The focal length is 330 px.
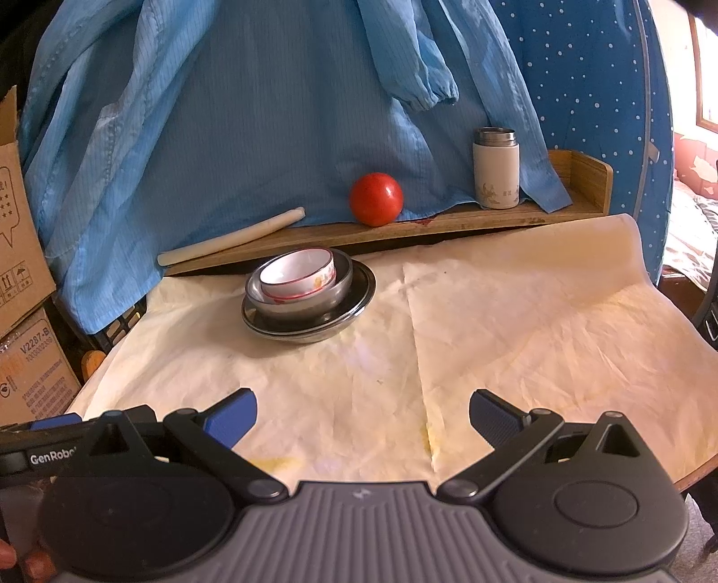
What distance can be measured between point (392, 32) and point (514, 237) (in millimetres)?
288

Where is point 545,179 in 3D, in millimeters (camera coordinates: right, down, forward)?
(263, -184, 404)

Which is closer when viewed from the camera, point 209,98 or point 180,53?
point 180,53

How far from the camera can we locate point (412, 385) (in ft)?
0.928

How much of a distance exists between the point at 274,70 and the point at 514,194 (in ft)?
1.181

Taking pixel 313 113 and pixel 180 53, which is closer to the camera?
pixel 180 53

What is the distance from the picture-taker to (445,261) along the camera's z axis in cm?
43.6

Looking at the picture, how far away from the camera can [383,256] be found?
1.490ft

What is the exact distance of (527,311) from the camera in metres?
0.334

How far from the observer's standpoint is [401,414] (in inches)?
10.21

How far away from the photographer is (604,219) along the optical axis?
1.132 ft

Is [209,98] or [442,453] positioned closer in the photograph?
[442,453]

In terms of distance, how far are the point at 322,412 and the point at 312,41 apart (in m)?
0.425

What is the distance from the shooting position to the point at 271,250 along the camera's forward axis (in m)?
0.425

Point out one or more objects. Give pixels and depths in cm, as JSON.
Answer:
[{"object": "low wooden shelf", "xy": [449, 220], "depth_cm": 40.3}, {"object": "steel plate", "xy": [359, 296], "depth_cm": 35.3}, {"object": "red tomato", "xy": [376, 199], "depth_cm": 38.8}, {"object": "pale rolling pin", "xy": [234, 240], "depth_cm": 43.3}, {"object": "white flask", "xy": [496, 168], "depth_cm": 37.8}, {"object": "steel bowl", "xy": [310, 305], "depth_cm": 33.1}]

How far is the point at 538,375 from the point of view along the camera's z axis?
261 millimetres

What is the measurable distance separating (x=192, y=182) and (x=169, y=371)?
0.862ft

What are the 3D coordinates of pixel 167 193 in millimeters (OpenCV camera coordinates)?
(-280, -162, 397)
